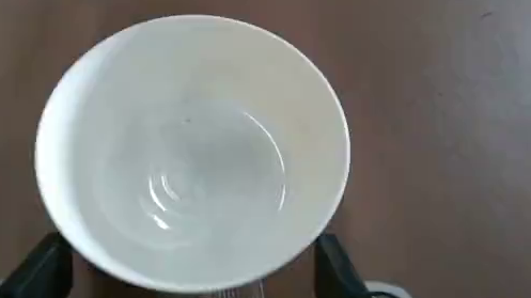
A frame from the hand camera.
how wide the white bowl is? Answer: Just about 4.3 inches.
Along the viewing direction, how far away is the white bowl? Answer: 7.0 inches from the camera.
